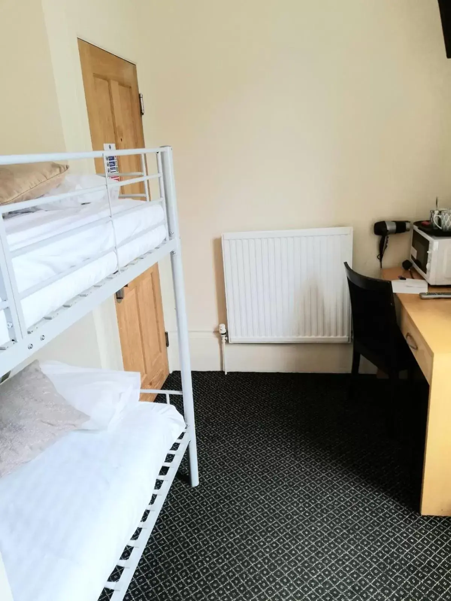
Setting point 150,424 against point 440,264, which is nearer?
point 150,424

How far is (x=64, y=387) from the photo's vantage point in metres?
1.66

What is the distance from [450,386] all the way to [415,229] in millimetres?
1199

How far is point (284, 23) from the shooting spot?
2.63m

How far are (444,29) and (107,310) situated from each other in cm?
218

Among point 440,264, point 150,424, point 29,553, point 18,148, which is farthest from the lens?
point 440,264

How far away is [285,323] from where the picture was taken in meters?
3.03

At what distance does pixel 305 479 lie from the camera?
7.11ft

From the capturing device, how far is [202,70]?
2771 millimetres

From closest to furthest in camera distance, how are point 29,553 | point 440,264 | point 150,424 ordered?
point 29,553 < point 150,424 < point 440,264

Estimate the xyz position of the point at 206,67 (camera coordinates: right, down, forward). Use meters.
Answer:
(-0.11, -1.40, 2.77)

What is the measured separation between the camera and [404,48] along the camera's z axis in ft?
8.38

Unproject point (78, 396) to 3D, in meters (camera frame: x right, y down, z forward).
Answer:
(-0.52, 0.34, 1.61)

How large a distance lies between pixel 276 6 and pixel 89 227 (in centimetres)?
216

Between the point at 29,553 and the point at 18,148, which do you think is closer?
the point at 29,553

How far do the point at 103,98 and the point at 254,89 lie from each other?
0.93 meters

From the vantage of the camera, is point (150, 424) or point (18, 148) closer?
point (150, 424)

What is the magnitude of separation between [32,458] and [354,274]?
1.68 m

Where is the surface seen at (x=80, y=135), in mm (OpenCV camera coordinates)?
(-635, -721, 2014)

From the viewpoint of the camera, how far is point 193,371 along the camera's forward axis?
129 inches

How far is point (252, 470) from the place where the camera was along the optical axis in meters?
2.25

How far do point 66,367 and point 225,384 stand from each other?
141cm

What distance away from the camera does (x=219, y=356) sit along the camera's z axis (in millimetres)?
3238
